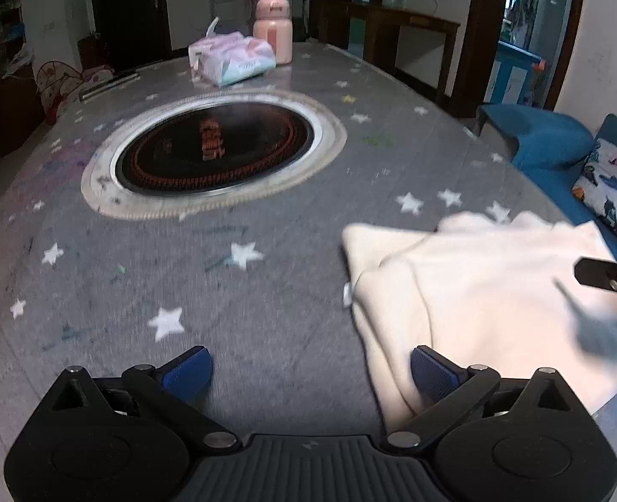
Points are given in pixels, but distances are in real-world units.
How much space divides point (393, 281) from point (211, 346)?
0.105 m

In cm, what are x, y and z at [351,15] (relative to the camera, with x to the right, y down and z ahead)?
(28.7, -162.0, 170.4)

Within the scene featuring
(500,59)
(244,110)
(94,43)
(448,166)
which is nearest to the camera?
(448,166)

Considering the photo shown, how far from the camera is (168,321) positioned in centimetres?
17.3

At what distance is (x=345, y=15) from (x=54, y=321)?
7.806 ft

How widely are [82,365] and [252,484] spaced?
167 millimetres

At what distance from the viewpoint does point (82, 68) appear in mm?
2548

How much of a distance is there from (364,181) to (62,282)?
26.8cm

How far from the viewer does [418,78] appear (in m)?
2.345

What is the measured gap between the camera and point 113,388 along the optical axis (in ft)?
0.265

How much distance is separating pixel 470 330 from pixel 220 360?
0.134 meters

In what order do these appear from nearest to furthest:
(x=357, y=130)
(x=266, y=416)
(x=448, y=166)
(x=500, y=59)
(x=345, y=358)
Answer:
(x=266, y=416), (x=345, y=358), (x=448, y=166), (x=357, y=130), (x=500, y=59)

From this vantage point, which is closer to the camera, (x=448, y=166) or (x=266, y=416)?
(x=266, y=416)

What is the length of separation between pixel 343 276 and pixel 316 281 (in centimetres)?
1.8

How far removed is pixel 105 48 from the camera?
282.0cm

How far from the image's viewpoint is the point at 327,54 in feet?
2.164

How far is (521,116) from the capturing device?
2.822 ft

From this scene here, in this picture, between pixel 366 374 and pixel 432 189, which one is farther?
pixel 432 189

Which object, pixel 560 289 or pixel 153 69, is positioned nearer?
pixel 560 289

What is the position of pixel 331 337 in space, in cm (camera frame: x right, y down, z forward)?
(1.3, 4.8, 16.9)

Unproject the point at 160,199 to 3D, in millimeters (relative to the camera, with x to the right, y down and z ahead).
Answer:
(-133, -48, 259)

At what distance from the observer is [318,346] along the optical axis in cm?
16.5

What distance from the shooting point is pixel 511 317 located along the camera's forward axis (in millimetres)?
149
